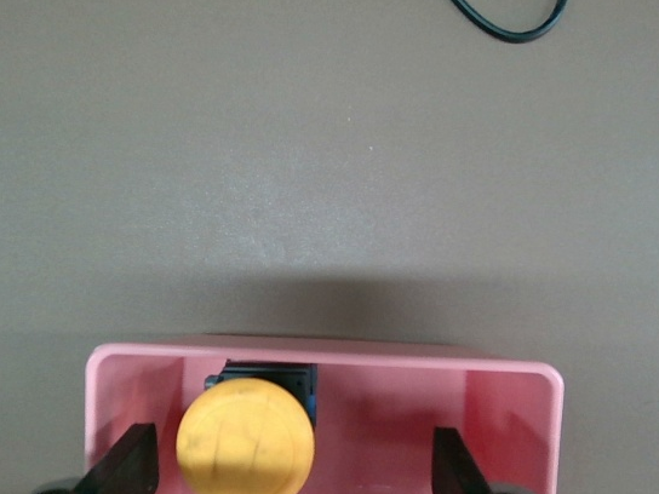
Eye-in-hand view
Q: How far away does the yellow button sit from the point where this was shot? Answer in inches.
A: 5
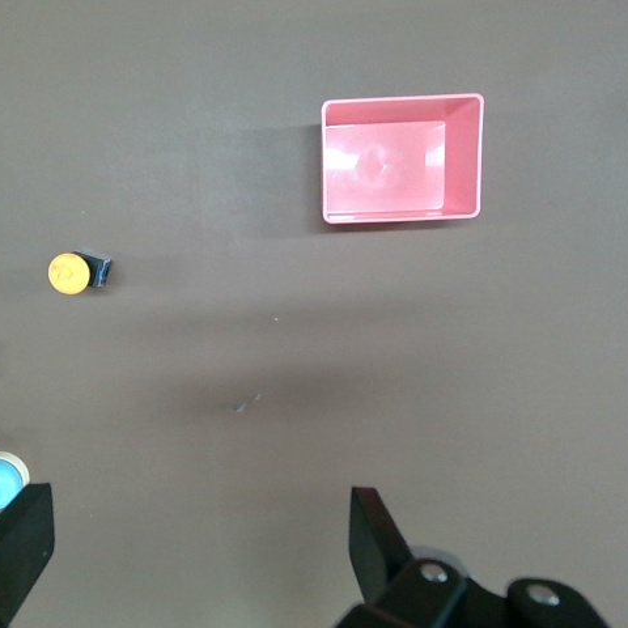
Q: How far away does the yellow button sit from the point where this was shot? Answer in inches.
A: 19
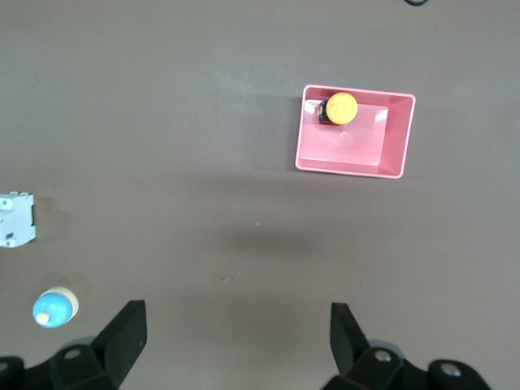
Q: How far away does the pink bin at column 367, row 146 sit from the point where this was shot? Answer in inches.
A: 19
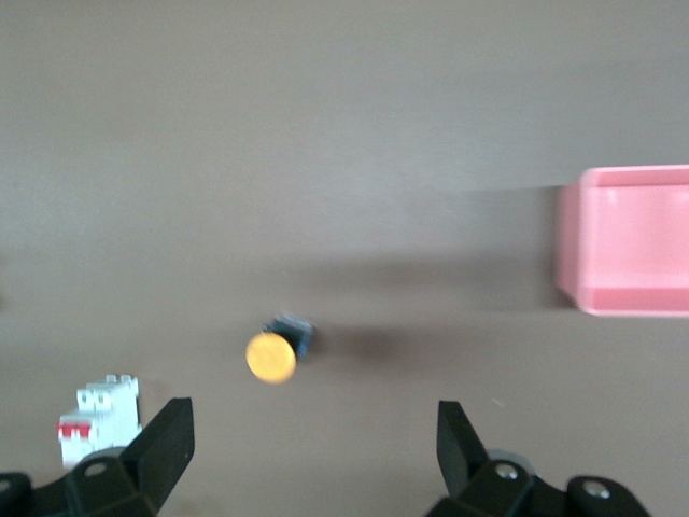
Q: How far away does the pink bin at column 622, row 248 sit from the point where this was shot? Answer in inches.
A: 14
